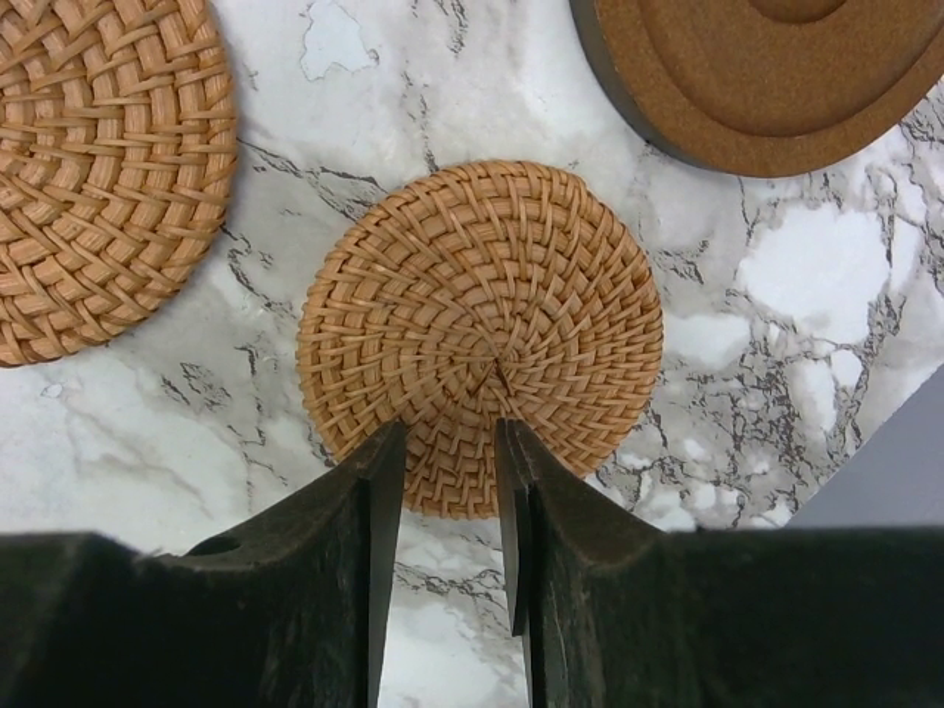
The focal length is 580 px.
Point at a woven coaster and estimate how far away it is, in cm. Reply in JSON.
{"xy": [490, 295], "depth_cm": 14.1}
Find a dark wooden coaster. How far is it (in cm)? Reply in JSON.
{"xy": [745, 87], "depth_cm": 13.6}
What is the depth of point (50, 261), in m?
0.118
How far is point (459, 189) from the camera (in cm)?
13.1
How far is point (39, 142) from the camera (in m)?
0.111
